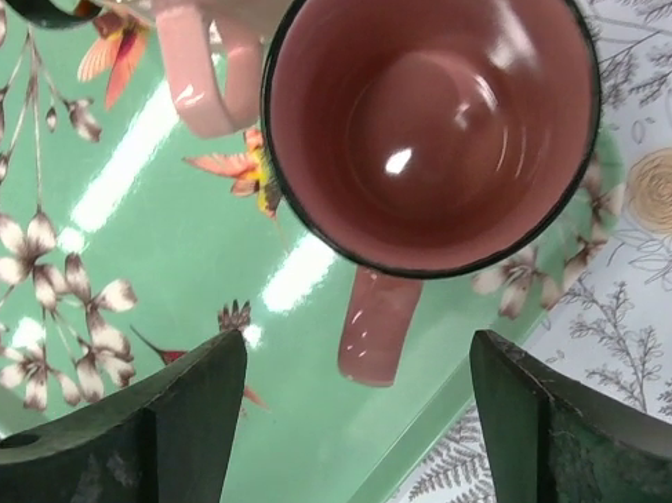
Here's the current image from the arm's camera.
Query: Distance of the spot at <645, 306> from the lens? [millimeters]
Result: 249
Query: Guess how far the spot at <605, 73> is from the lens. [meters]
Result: 0.241
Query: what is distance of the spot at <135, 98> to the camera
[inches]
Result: 10.8
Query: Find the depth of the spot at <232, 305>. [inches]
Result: 11.0
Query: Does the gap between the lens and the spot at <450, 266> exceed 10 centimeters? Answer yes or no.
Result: yes
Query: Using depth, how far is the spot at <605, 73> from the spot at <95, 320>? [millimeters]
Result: 282
